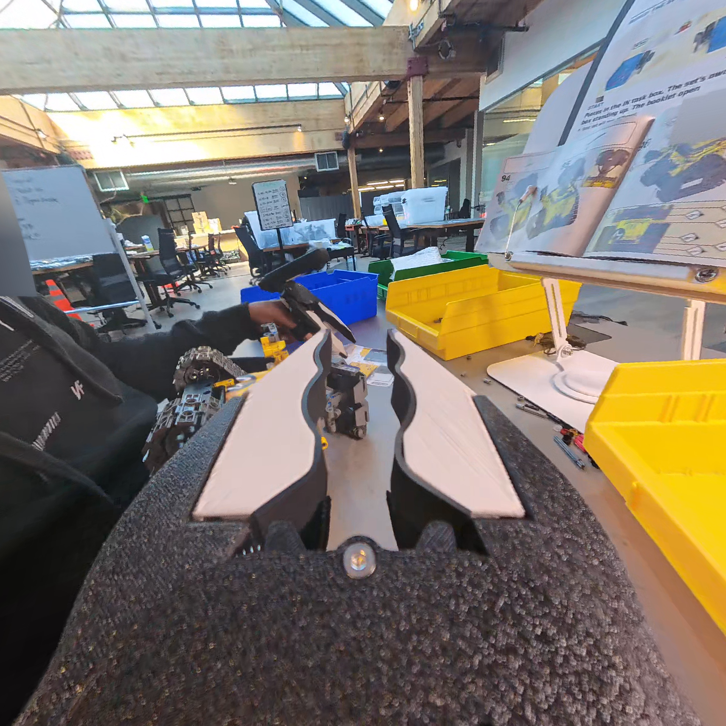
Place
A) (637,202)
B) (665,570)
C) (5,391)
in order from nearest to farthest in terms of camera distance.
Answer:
(665,570)
(5,391)
(637,202)

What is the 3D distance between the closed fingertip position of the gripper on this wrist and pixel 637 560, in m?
0.240

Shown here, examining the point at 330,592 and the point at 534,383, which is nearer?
the point at 330,592

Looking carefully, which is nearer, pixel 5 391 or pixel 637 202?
pixel 5 391

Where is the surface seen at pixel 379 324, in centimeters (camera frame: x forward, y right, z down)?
(71.2, 3.9, -9.0)

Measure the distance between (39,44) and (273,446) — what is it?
622.4cm

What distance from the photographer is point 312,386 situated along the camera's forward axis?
3.90 inches

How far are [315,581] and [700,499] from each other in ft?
1.089

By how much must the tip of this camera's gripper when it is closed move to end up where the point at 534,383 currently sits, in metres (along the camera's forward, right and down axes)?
(0.255, 0.229, 0.041)

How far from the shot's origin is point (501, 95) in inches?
188.90

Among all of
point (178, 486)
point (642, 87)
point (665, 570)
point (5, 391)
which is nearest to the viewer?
point (178, 486)

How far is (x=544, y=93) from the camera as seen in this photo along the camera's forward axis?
451.1 centimetres

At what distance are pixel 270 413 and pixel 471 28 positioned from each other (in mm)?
6464

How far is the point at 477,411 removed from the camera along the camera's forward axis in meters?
0.088

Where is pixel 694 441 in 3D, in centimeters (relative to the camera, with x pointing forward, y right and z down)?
(24.5, 26.6, 6.3)

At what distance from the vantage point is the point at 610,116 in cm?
31.2

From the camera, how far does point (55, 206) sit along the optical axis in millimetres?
2254

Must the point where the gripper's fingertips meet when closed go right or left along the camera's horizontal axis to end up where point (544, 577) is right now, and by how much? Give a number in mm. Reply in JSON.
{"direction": "right", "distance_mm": 32}

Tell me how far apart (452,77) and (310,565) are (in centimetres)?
690.8

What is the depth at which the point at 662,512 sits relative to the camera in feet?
0.598

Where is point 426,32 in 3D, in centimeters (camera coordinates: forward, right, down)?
(415.7, 87.0, -450.8)

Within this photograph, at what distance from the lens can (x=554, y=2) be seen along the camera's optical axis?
147.76 inches

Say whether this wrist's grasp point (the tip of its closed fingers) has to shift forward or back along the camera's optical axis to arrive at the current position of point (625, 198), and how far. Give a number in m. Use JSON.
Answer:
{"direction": "forward", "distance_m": 0.120}

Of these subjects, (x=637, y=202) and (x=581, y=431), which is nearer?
(x=637, y=202)

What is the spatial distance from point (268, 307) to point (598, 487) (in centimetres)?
49.2

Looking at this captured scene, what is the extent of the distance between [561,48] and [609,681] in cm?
602.0

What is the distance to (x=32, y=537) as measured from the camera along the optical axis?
0.196 metres
